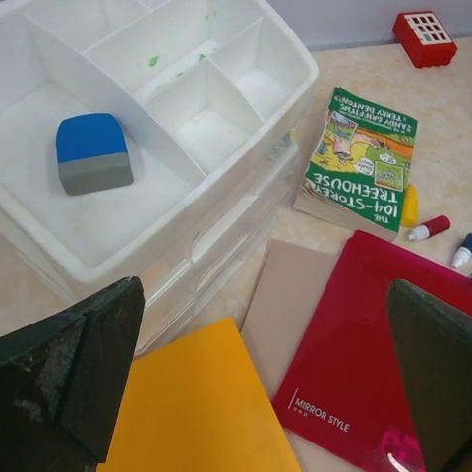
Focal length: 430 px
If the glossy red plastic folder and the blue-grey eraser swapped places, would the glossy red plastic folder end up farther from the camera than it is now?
no

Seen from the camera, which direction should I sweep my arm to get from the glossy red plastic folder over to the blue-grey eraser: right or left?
left

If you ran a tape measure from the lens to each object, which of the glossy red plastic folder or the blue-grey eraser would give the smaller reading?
the blue-grey eraser

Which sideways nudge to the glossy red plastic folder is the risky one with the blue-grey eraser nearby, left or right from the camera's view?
left

